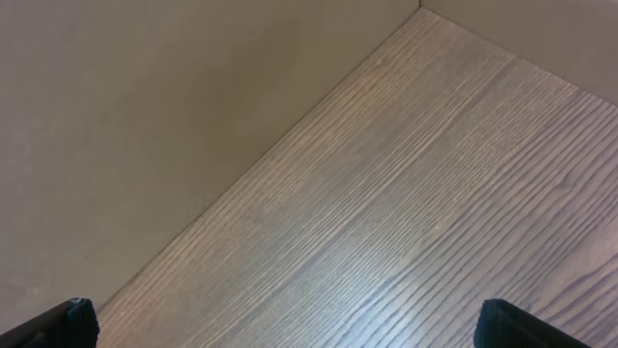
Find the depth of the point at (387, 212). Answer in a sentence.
The point at (387, 212) sits about 0.519 meters away.
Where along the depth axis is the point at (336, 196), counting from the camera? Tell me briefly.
Approximately 0.546 meters.
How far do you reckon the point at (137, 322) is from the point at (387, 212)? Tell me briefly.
Just about 0.384 meters.
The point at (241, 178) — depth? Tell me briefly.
Depth: 0.596 meters.
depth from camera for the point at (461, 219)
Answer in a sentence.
The point at (461, 219) sits about 0.493 meters away.
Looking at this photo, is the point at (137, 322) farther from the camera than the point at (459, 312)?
Yes.
